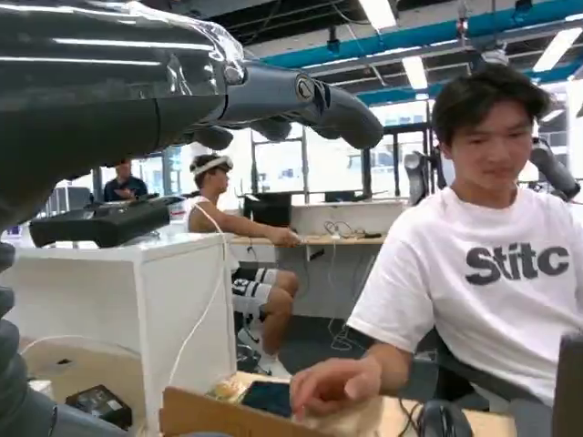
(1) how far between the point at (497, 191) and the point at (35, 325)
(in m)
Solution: 0.888 m
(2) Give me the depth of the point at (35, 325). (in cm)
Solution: 73.4 cm
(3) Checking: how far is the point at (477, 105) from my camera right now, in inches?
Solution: 24.4 in
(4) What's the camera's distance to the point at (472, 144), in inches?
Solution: 25.5 in
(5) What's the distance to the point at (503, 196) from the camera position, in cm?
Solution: 68.0 cm
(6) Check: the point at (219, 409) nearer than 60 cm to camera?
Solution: yes
